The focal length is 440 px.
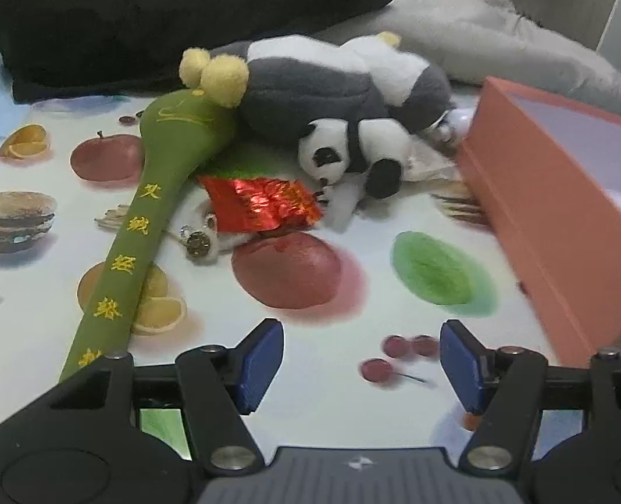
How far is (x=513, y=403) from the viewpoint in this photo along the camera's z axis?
7.5cm

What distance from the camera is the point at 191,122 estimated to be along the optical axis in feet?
1.230

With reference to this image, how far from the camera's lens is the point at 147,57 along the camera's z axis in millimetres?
487

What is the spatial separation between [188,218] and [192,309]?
0.098 m

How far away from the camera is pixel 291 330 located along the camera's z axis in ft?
0.933

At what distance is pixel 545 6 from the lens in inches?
68.82

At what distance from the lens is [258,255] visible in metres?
0.333

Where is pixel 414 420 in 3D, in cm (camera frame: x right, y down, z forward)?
(6.0, 10.2, 24.1)

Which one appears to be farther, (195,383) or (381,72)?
(381,72)

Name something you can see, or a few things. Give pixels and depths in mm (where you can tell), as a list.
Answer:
- food-print bed sheet [43,142]: 395 mm
- pink box [566,241]: 298 mm
- long green plush mallet [131,241]: 276 mm
- red foil packet [261,203]: 356 mm
- small keyring trinket [197,244]
- grey blanket [508,32]

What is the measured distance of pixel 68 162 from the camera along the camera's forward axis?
37.9 centimetres

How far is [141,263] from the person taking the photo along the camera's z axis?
0.891 ft

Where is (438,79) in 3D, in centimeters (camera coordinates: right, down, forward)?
(14.9, -20.4, 47.1)

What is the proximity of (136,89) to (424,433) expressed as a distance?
502mm

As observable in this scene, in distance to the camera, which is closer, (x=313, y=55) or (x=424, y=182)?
(x=313, y=55)

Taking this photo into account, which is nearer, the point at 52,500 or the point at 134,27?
the point at 52,500

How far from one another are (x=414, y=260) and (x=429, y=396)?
0.134m

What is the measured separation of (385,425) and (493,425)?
183 mm
